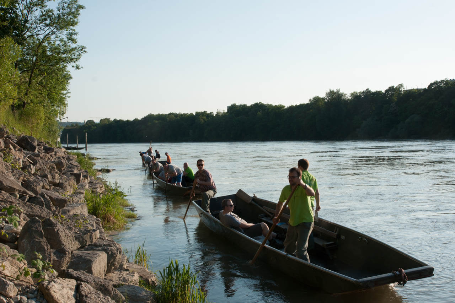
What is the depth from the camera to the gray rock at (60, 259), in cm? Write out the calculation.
Edges: (59, 250), (59, 273)
Real size parallel to the image plane ≈ 27.3 cm
Apparent size = 273 − 250 = 23 px
Focal length ≈ 380 px
Distance = focal length × real size / apparent size = 380 × 27.3 / 23 = 451.0 cm
